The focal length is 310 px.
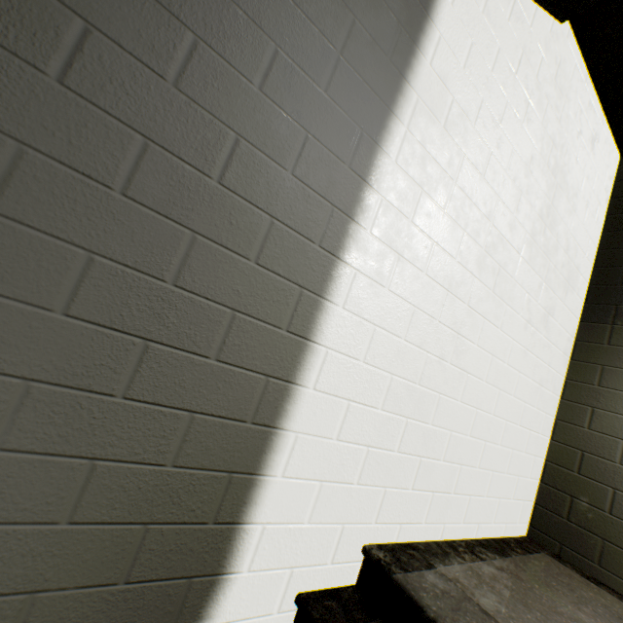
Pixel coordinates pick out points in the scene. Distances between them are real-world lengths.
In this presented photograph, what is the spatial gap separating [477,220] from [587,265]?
170cm

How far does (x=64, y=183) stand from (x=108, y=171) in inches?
3.9

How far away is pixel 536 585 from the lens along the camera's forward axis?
1629mm

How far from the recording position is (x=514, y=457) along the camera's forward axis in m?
2.17

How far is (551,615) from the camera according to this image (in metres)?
1.39

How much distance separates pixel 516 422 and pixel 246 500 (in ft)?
6.41

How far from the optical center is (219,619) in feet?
3.46

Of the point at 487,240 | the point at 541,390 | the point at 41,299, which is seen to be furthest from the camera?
the point at 541,390

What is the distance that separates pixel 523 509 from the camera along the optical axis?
232 cm

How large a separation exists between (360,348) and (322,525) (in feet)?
2.41

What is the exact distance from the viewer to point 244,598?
1.10m

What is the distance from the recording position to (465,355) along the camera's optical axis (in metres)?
1.73

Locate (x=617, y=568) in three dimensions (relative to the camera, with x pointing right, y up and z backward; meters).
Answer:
(1.95, -1.63, -1.98)

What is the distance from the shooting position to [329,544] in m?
1.30

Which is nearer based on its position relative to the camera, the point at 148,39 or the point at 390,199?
the point at 148,39

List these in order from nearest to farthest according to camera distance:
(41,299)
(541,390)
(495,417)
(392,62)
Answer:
(41,299) < (392,62) < (495,417) < (541,390)

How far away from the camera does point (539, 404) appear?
233 centimetres

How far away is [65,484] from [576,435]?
3.11m

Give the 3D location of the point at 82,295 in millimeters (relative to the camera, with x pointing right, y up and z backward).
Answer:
(-572, 40, -778)

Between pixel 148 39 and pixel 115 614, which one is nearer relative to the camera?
pixel 148 39

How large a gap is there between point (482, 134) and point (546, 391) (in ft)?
6.32

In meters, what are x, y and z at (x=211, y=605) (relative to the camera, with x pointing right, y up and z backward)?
(-0.33, -0.98, -1.03)

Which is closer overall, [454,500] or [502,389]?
[454,500]
